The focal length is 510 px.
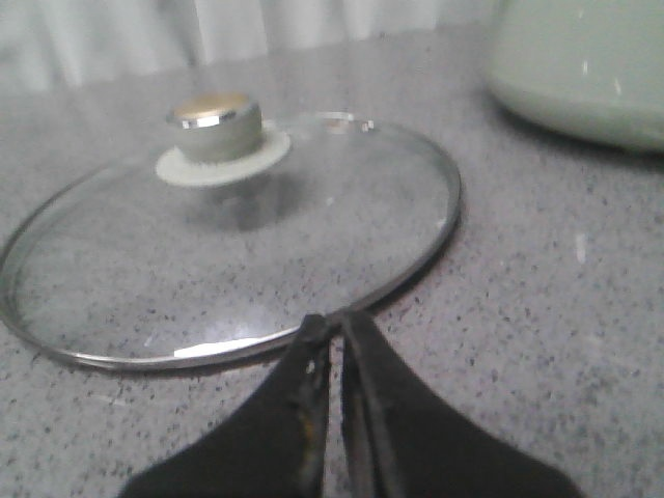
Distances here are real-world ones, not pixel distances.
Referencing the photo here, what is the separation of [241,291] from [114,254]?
86 mm

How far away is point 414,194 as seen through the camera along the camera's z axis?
27.8cm

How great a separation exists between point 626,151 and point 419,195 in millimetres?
112

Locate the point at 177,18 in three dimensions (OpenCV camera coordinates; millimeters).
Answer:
(-177, -241, 591)

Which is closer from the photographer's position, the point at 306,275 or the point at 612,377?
the point at 612,377

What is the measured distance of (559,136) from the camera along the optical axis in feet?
1.018

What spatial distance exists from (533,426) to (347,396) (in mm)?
84

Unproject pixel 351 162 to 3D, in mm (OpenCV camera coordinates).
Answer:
(12, -42, 324)

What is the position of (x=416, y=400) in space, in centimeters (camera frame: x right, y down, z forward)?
(1.2, 2.5, 7.5)

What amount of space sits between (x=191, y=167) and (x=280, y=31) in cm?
38.9

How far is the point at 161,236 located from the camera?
0.923 feet

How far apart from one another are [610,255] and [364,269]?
4.00 inches

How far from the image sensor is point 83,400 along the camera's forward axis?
0.622ft

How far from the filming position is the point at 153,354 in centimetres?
20.4

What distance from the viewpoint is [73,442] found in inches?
6.88

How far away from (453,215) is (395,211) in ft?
0.101

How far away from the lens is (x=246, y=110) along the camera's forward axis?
0.252 meters

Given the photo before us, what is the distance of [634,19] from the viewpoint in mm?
225

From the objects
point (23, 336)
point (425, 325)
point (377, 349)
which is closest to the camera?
point (377, 349)

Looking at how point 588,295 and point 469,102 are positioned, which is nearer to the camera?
point 588,295

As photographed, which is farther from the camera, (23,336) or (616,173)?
(616,173)

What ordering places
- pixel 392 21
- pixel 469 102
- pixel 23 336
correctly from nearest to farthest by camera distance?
pixel 23 336 < pixel 469 102 < pixel 392 21

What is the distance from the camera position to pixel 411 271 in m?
0.221
